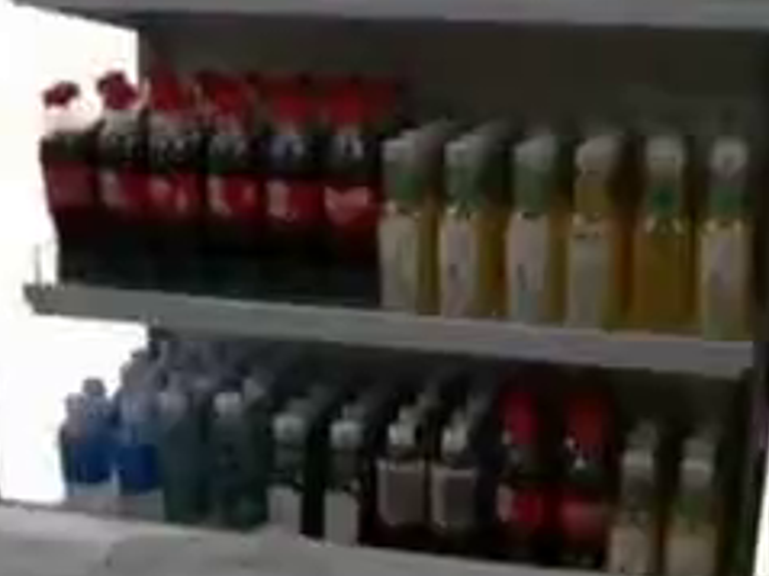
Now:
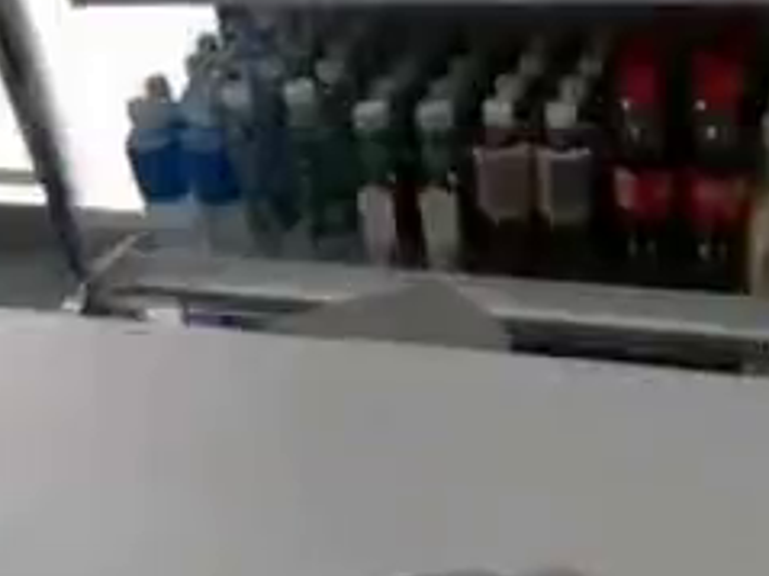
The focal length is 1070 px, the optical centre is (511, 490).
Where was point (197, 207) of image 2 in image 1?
[118, 493]
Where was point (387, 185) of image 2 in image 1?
[296, 486]
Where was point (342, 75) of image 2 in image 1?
[263, 393]
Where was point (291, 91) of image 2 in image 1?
[221, 401]
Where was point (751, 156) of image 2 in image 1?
[611, 484]
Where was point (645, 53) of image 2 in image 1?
[523, 398]
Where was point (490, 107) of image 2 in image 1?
[393, 430]
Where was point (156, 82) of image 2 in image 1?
[92, 383]
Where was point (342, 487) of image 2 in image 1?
out of view
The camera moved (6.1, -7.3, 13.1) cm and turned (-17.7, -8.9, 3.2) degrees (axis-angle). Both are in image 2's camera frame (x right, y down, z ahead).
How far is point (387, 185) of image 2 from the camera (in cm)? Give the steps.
Same point in image 1: (296, 486)
Lens distortion: small
With the camera's turn undone = (296, 486) rotated by (17.7, 8.9, -3.2) degrees = (451, 155)
Parallax in x = 451 − 387 = 64 px
Pixels from centre = 451 − 511 = -60 px
Depth = (focal length × move right − pixels from centre × move ahead) ÷ parallax = (1070 × 6.1 − (-60) × 13.1) ÷ 64 = (6527 − (-786)) ÷ 64 = 7313 ÷ 64 = 114.3 cm
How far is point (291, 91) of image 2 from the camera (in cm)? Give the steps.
Same point in image 1: (221, 401)
Lens distortion: small
With the camera's turn undone = (221, 401) rotated by (17.7, 8.9, -3.2) degrees = (366, 69)
Parallax in x = 366 − 291 = 75 px
Pixels from centre = 366 − 511 = -145 px
Depth = (focal length × move right − pixels from centre × move ahead) ÷ parallax = (1070 × 6.1 − (-145) × 13.1) ÷ 75 = (6527 − (-1899.5)) ÷ 75 = 8426.5 ÷ 75 = 112.4 cm
